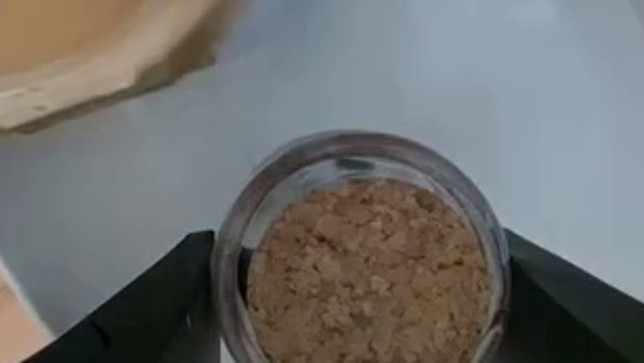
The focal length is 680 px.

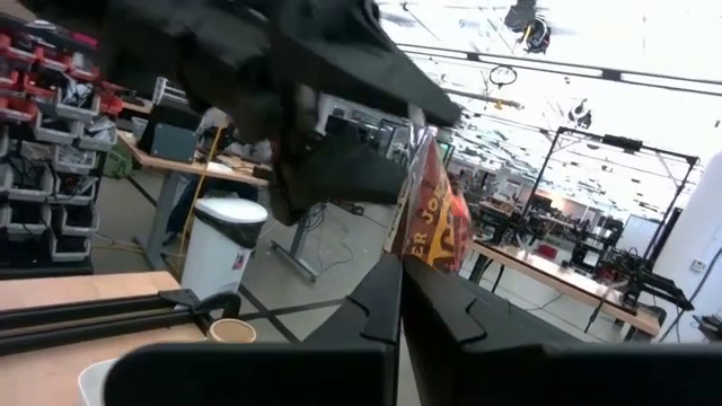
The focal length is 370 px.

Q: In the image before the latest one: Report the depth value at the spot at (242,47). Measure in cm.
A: 16.4 centimetres.
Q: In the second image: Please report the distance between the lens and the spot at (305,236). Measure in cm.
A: 334.8 centimetres.
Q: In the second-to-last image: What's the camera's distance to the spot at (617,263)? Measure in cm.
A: 18.3 centimetres.
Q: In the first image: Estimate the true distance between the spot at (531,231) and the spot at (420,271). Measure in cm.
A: 10.7 centimetres.
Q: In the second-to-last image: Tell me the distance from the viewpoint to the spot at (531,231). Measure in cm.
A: 18.0 centimetres.
